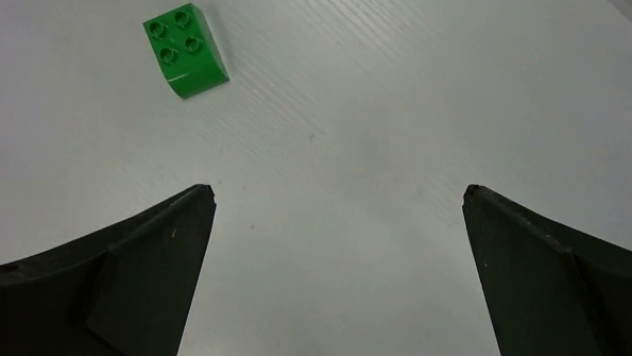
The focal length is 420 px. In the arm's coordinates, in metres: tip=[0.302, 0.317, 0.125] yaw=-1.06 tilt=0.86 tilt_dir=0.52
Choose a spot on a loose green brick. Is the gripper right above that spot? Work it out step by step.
Loose green brick: pixel (185, 50)
Where the gripper would land: (341, 169)
Gap right in the image ≈ -0.089 m
Gap up in the image ≈ 0.070 m
Image right, in the arm's axes = (cos(yaw), sin(yaw)) = (cos(-1.06), sin(-1.06)) = (0.489, -0.872)
Image up, in the arm's axes = (-sin(yaw), cos(yaw)) = (0.872, 0.489)
Move = gap right × image right + gap up × image up = -0.089 × (0.489, -0.872) + 0.070 × (0.872, 0.489) = (0.018, 0.112) m
New position = tip + move = (0.302, 0.317) + (0.018, 0.112) = (0.320, 0.429) m
Length of the move = √(0.018² + 0.112²) = 0.113 m
Lined up (within 0.02 m)? 0.113 ≥ 0.02, so no
